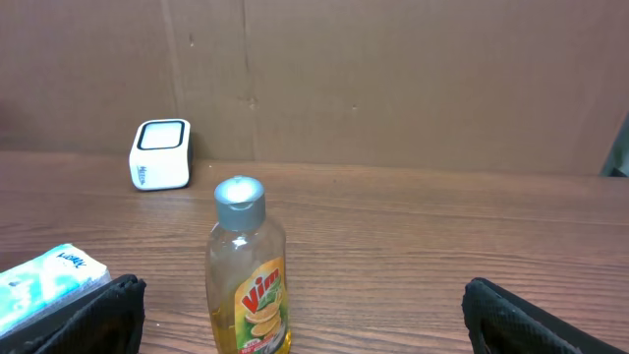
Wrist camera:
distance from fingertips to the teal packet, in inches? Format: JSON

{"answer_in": 7.6}

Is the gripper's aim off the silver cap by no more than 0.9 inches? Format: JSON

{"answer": false}

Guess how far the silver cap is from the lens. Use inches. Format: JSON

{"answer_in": 7.7}

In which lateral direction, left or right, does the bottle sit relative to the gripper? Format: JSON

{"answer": "left"}

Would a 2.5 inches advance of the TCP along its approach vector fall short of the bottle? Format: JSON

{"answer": true}

